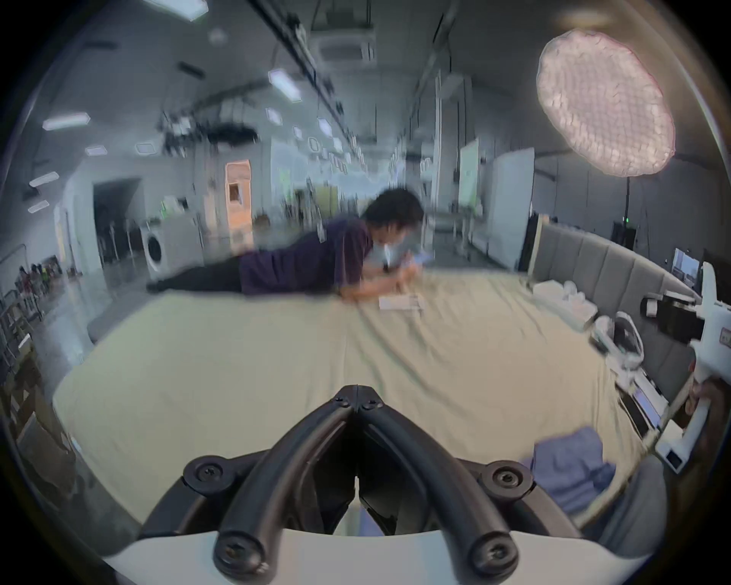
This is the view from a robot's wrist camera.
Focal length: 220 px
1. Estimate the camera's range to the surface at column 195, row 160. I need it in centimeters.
462.0 cm
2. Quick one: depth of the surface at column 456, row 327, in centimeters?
59.3 cm
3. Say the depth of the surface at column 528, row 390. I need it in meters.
0.358 m
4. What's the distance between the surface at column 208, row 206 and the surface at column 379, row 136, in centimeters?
599.7 cm
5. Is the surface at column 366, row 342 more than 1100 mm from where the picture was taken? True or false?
False
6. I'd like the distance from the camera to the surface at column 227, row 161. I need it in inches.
209.9 in
